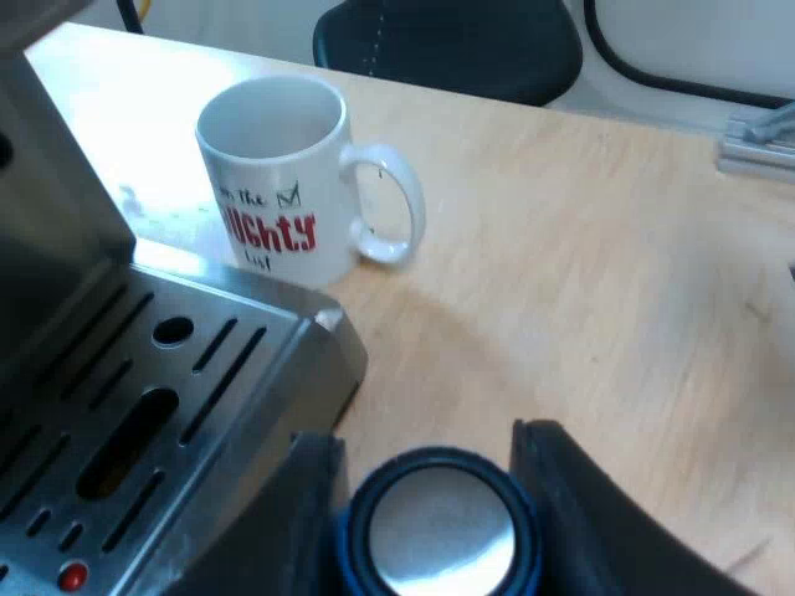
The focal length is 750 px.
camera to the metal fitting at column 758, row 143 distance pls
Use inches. 19.2 inches
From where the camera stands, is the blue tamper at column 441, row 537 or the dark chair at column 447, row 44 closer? the blue tamper
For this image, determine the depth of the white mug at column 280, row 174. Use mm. 378 millimeters
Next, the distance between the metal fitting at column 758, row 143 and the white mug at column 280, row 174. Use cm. 31.1 centimeters
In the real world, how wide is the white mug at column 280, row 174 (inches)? 3.9 inches
